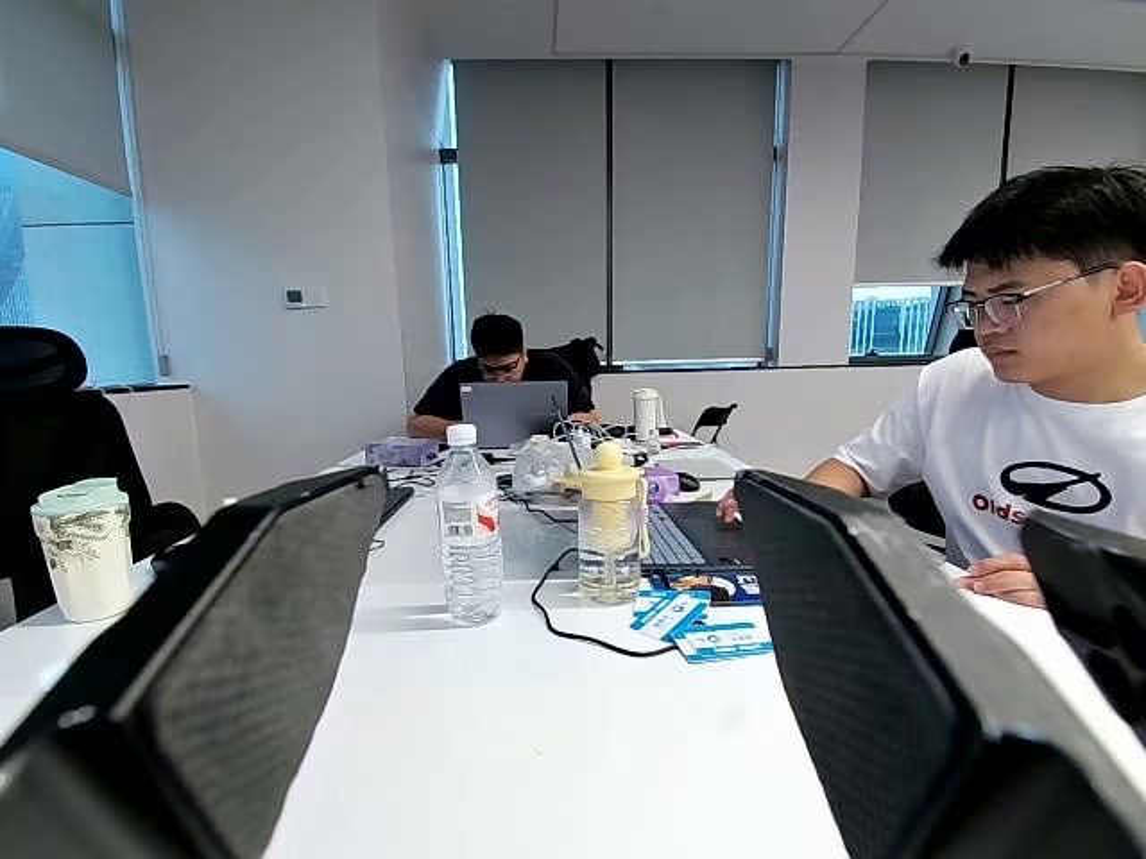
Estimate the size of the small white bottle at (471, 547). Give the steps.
Real size ≈ 23.0 cm
Opposite edges: (460, 424), (478, 624)
Size in the image = √((478 − 460)² + (624 − 424)²) = 201 px
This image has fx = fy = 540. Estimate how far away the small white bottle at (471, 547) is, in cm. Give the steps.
Depth = focal length × real size ÷ size in the image = 540 × 23.0 ÷ 201 = 61.8 cm
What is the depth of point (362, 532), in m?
0.090
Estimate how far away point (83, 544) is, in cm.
63.2
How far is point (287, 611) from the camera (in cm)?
6.8
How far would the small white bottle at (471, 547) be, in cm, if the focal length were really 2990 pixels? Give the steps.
Depth = focal length × real size ÷ size in the image = 2990 × 23.0 ÷ 201 = 342.1 cm
